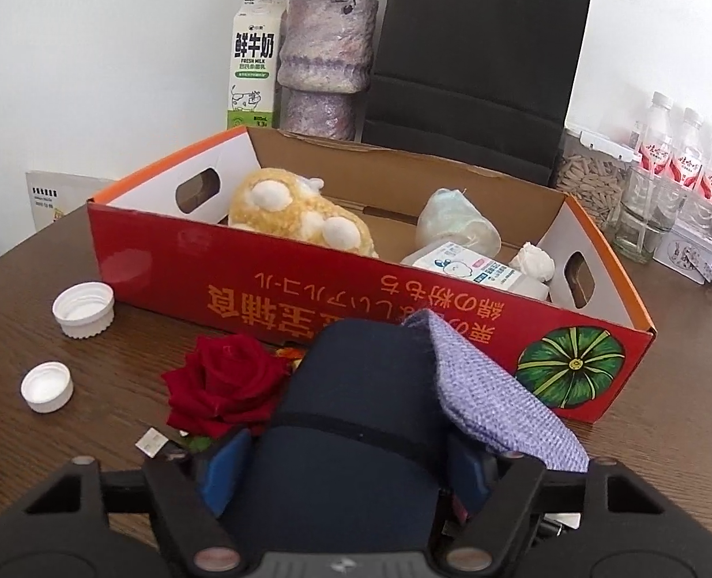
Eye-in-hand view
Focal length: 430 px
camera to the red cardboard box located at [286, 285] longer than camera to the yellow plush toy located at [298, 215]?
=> Nope
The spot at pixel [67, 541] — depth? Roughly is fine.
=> Around 5 centimeters.
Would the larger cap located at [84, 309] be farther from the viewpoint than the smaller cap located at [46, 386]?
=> Yep
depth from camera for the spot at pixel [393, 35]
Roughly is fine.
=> Maybe 49 centimeters.
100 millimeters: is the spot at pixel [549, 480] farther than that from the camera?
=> Nope
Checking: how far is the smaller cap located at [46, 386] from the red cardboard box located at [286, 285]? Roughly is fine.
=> roughly 14 centimeters
